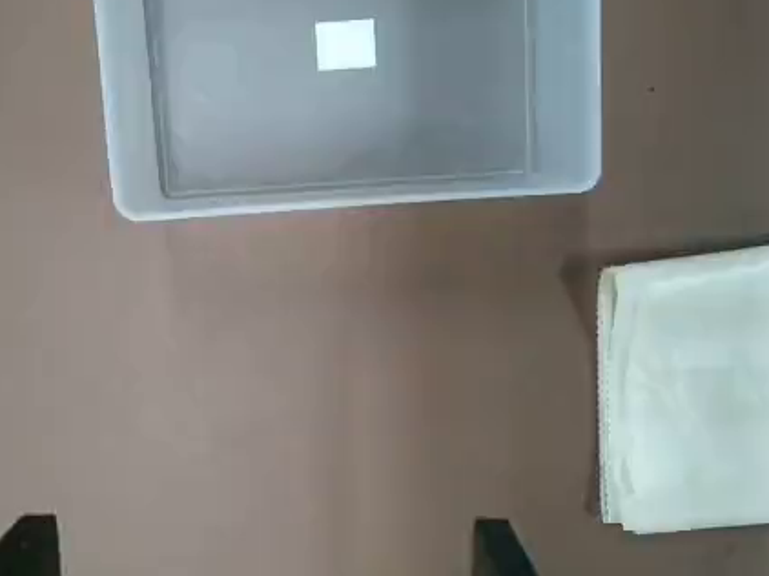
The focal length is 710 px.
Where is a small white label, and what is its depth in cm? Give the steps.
Pixel: (347, 44)
Endpoints: (315, 47), (374, 43)
Apparent span = sqrt((374 - 315)**2 + (47 - 43)**2) = 59 px
Physical span ~ 4.5 cm
Distance = focal length * physical span / apparent span = 710 * 4.5 / 59 = 54.2 cm
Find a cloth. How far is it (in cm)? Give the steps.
Pixel: (744, 361)
Endpoints: (741, 251), (747, 524)
Apparent span = sqrt((747 - 741)**2 + (524 - 251)**2) = 273 px
Physical span ~ 22.7 cm
Distance = focal length * physical span / apparent span = 710 * 22.7 / 273 = 59.0 cm
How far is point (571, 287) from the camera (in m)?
0.57
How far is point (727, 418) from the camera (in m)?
0.57
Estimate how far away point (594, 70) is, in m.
0.45
